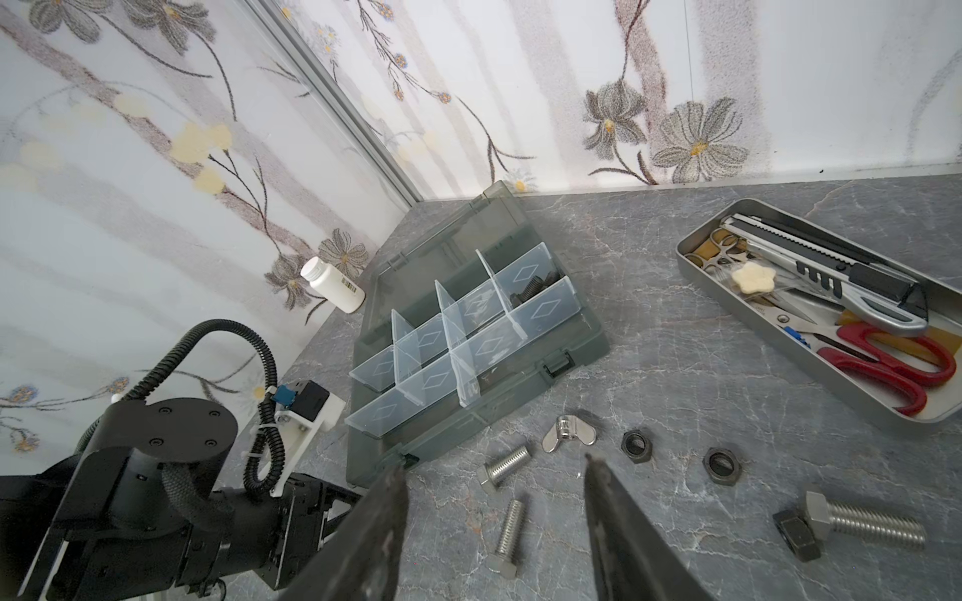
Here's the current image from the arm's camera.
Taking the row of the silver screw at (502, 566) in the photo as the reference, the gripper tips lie above it.
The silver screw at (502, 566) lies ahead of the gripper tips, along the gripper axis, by 8.0 centimeters.
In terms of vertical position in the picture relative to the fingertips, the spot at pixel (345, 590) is further down.
